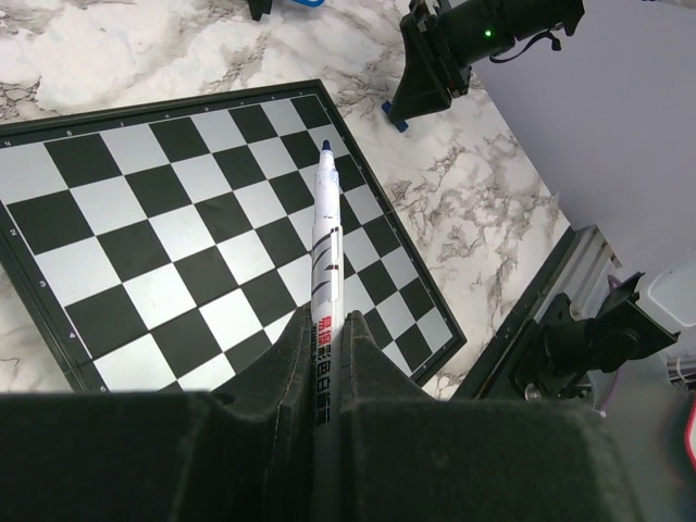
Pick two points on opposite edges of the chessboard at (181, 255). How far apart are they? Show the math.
True span: about 32.1 cm
Opposite edges: (12, 279), (401, 226)
Apparent span = sqrt((401 - 12)^2 + (279 - 226)^2) = 393 px
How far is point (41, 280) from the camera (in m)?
0.253
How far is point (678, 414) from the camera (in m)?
0.707
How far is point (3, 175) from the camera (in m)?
0.259
